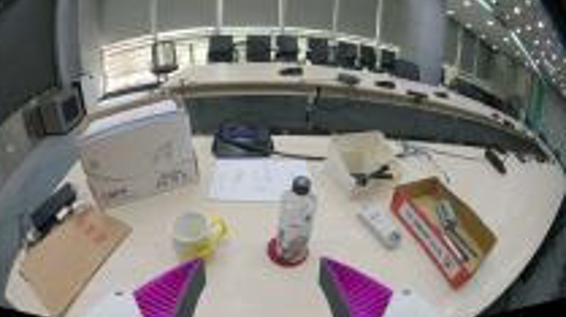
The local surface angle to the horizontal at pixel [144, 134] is 88°.
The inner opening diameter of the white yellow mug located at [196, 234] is 3.0 inches.
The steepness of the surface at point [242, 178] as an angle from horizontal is 1°.
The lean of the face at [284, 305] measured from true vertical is 90°.
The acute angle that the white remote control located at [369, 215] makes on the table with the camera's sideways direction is 62°.
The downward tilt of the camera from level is 31°.
